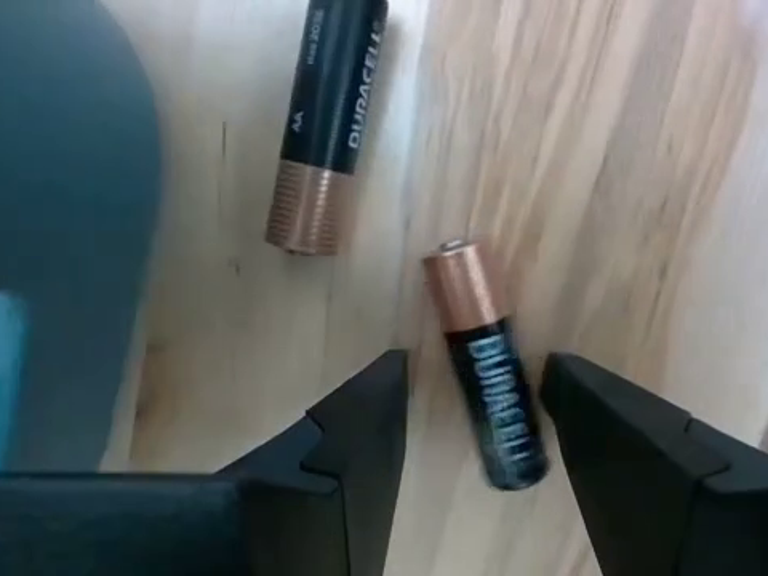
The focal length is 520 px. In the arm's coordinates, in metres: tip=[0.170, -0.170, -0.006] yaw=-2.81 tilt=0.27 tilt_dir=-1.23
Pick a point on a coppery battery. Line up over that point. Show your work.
Coppery battery: at (487, 367)
Going straight down, the gripper lands at: (480, 384)
Error right in the picture ≈ 0.001 m
Error up in the picture ≈ 0.006 m
Picture right, in the arm's axes = (cos(yaw), sin(yaw)) = (cos(-2.81), sin(-2.81)) = (-0.946, -0.326)
Picture up, in the arm's axes = (-sin(yaw), cos(yaw)) = (0.326, -0.946)
Move = error right × picture right + error up × picture up = 0.001 × (-0.946, -0.326) + 0.006 × (0.326, -0.946) = (0.001, -0.006) m
Target = tip + move = (0.170, -0.170) + (0.001, -0.006) = (0.171, -0.176) m
Distance to move = √(0.001² + (-0.006)²) = 0.006 m
Lined up before the move (within 0.02 m)? 0.006 < 0.02, so yes
